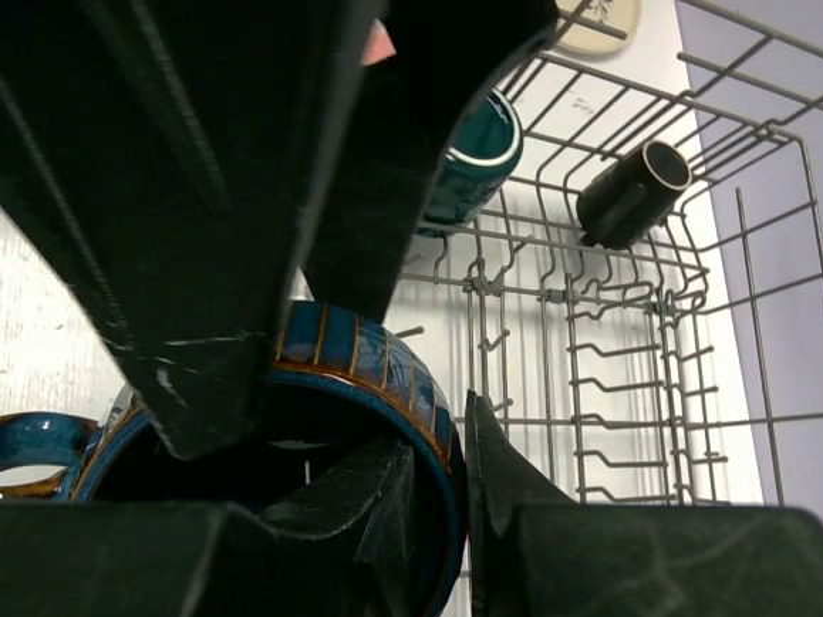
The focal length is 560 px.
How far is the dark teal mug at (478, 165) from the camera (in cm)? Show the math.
Real size ≈ 9.0 cm
Endpoints: (449, 223), (509, 104)
Apparent size = √((509 - 449)² + (223 - 104)²) = 133 px
Distance from the camera = focal length × real size / apparent size = 560 × 9.0 / 133 = 37.9 cm
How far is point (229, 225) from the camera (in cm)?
7.6
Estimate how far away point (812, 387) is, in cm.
53.8
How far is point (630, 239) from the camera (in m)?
0.487
